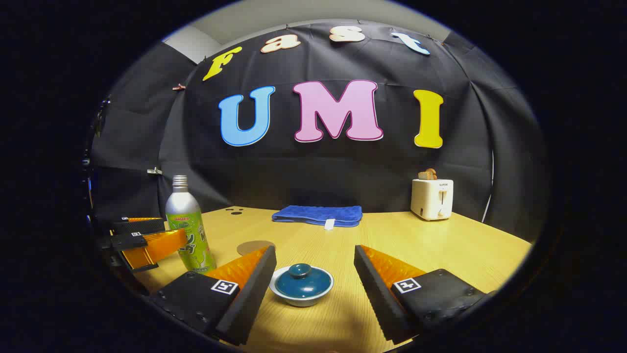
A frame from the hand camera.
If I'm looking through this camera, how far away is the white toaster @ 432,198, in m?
0.455 meters
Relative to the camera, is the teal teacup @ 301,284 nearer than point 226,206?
yes
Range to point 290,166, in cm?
74.2 centimeters
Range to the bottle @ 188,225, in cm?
16.9 centimeters
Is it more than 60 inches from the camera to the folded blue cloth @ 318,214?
no
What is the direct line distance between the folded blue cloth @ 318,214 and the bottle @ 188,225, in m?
0.522 meters
